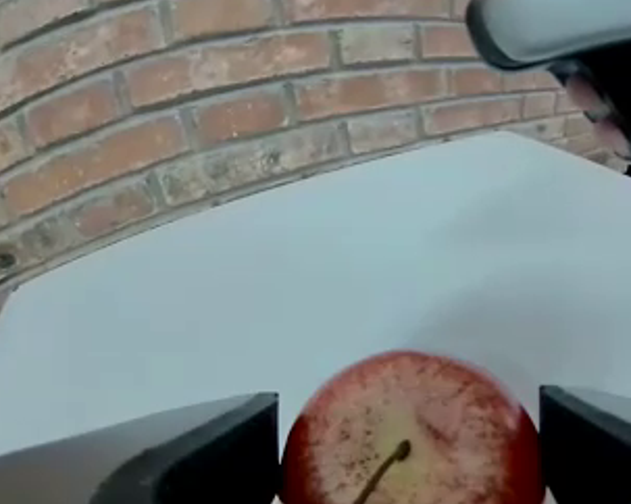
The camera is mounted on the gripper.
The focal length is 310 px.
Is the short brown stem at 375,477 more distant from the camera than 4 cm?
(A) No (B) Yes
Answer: B
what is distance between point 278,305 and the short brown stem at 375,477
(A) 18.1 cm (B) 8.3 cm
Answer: A
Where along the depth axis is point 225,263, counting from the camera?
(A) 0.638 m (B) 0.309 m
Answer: B
